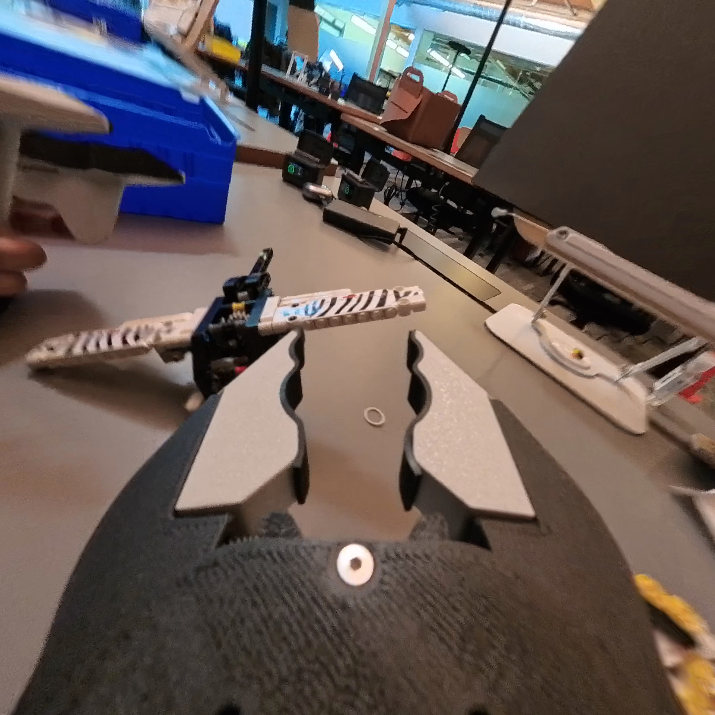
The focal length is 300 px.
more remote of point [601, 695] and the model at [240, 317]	the model at [240, 317]
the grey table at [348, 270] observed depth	41.3 centimetres
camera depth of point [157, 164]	18.2 centimetres
